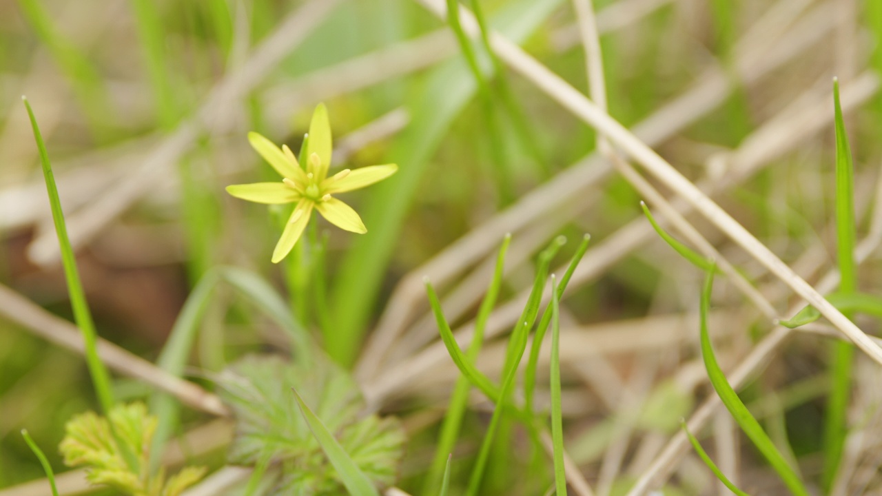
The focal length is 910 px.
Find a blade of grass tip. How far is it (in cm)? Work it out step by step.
Pixel: (846, 286)
Edge pixels: (828, 487), (835, 81)
Size in pixels = √((835 − 828)² + (487 − 81)²) = 406 px
Actual size ≈ 5.5 cm
Depth = focal length × actual size ÷ size in pixels = 910 × 5.5 ÷ 406 = 12.3 cm
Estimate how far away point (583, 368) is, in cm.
15.6
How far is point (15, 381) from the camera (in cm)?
16.3
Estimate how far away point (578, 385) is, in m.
0.161
